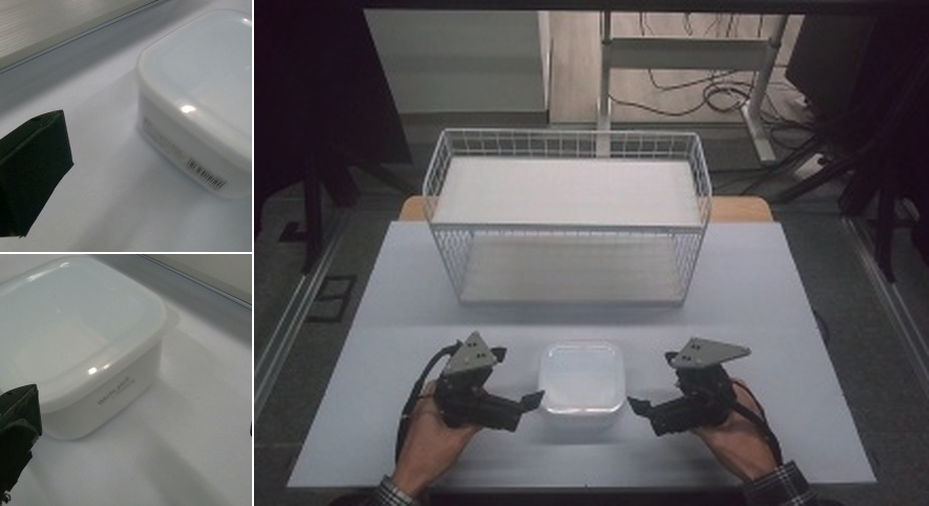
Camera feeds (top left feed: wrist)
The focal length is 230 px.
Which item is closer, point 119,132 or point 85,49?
point 119,132

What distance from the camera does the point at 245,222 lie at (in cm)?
14.5

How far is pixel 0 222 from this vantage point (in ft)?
0.23

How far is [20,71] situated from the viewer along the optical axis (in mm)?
222

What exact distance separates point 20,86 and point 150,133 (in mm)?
122

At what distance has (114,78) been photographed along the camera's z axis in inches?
8.71

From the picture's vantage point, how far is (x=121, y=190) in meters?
0.16

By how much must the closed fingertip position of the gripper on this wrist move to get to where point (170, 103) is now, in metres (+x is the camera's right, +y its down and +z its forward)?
(-0.001, -0.015, 0.018)

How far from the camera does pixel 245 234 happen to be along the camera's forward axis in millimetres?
140

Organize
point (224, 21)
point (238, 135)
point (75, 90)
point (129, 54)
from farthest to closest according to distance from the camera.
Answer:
1. point (129, 54)
2. point (75, 90)
3. point (224, 21)
4. point (238, 135)

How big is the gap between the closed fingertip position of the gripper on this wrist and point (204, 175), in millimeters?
58

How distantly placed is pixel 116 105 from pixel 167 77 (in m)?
0.07

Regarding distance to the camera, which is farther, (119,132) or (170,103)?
(119,132)

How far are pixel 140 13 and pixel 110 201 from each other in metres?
0.23

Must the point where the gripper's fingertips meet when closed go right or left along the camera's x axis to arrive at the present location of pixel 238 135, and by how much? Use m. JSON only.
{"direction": "right", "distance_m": 0.033}

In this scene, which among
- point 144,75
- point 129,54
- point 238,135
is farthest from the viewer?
point 129,54

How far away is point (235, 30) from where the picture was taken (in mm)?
158

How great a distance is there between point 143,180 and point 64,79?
11.9 cm

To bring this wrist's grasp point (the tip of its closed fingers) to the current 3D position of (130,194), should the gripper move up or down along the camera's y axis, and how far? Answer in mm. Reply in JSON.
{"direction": "down", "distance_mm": 45}

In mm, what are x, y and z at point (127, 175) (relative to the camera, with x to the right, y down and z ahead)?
(2, 36, 165)

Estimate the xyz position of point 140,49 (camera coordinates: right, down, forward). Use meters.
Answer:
(0.016, -0.082, 0.246)

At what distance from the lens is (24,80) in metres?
0.21

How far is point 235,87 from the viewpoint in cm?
13.4

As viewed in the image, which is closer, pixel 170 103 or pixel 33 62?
pixel 170 103

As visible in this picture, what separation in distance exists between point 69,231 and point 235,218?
108 mm

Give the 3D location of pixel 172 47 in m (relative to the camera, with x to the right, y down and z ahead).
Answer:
(0.031, -0.052, 0.148)

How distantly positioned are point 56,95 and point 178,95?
0.12 m
